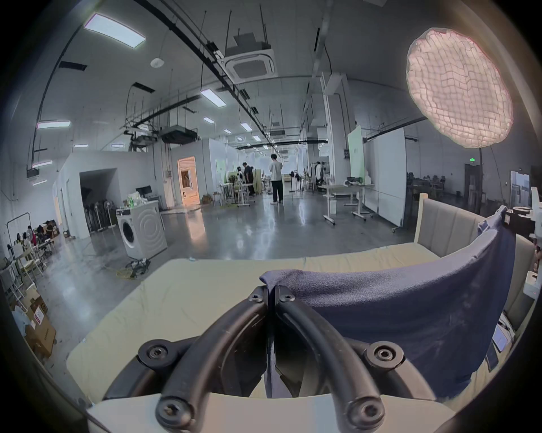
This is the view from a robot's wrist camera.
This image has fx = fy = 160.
* **measured depth of the spot at pixel (164, 245):** 2.29 m.
* **larger camera distance the spot at pixel (151, 208) or the spot at pixel (317, 142):** The spot at pixel (317, 142).
* **measured depth of the spot at pixel (308, 177):** 6.64 m.
* **true distance the spot at pixel (164, 245) to the spot at pixel (178, 99):** 5.32 m.
